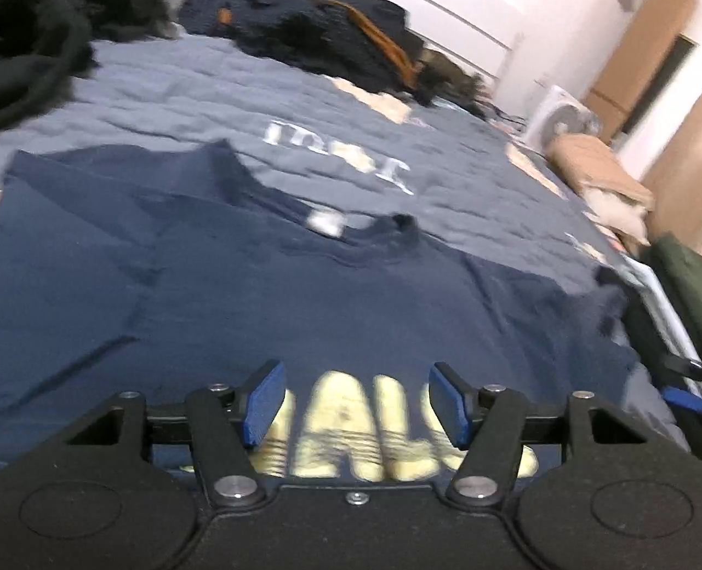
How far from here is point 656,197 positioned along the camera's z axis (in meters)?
1.39

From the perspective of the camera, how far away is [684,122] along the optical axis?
1.25 meters

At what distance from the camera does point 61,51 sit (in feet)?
0.85

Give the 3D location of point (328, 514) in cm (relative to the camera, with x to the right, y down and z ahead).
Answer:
(-0.4, 3.6, 5.7)

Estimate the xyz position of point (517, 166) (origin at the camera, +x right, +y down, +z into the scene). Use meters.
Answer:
(0.439, -0.311, 0.986)

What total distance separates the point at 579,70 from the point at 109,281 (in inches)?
92.62

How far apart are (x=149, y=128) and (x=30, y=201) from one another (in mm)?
180

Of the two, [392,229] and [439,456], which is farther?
[392,229]

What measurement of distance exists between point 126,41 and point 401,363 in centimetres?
59.1

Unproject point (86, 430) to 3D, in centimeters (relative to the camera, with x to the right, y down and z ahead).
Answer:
(-5.9, 3.3, 7.4)

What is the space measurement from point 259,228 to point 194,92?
276 millimetres

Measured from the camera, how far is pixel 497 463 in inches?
2.59

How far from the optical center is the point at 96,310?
174mm

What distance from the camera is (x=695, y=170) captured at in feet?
3.90

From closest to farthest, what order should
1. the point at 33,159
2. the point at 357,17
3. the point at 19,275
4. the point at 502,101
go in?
the point at 19,275 < the point at 33,159 < the point at 357,17 < the point at 502,101

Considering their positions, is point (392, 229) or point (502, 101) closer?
point (392, 229)

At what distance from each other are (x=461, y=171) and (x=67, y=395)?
64.4 centimetres

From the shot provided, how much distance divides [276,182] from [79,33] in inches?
10.09

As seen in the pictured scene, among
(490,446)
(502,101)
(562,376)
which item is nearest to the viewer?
(490,446)

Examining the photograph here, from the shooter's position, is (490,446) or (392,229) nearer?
(490,446)

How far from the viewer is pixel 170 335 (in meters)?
0.19

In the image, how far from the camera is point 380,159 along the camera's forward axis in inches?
20.71

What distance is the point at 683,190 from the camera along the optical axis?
4.084 feet
